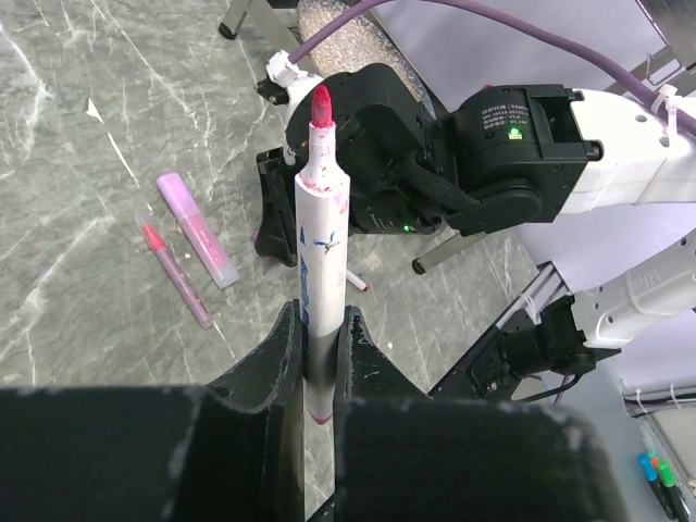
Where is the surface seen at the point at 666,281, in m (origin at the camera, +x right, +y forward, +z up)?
(0.298, 0.392, -0.016)

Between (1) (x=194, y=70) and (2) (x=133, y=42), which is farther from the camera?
(1) (x=194, y=70)

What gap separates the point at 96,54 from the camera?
16.46 inches

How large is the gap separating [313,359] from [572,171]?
20.7 cm

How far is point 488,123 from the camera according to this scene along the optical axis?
25.2cm

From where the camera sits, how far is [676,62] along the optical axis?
0.372 meters

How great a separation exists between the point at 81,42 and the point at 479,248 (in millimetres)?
586

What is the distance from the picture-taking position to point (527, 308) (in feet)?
2.308

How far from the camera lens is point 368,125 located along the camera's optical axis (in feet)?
0.767

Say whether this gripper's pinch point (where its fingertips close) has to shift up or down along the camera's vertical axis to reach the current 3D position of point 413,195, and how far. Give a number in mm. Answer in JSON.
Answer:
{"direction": "up", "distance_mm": 62}

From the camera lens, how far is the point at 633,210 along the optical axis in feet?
2.329

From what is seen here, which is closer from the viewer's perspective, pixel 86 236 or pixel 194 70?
pixel 86 236

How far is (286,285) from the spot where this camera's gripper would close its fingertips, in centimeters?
29.9

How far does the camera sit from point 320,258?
0.100 m

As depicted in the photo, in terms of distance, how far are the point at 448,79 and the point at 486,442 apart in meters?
0.892

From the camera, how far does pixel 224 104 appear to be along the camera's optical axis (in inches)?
19.33

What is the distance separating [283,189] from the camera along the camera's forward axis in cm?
33.3

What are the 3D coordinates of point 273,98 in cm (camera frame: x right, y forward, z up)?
(-5.8, 33.7, 13.1)

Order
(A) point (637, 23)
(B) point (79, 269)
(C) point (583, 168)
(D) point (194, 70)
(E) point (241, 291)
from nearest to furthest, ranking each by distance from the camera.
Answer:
(C) point (583, 168), (B) point (79, 269), (E) point (241, 291), (D) point (194, 70), (A) point (637, 23)

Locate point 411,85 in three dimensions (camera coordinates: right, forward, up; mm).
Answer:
(107, 696, 293)

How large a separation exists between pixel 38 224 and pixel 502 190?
342mm

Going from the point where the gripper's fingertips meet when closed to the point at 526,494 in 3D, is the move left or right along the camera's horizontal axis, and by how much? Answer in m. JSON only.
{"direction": "right", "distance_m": 0.018}

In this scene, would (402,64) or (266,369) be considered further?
(402,64)

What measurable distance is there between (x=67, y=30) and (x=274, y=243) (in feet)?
0.952

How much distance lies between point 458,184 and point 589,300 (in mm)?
320

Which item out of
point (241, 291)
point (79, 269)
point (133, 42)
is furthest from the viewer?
point (133, 42)

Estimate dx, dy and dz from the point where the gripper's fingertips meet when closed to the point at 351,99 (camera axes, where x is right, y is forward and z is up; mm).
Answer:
(9, 81, 107)
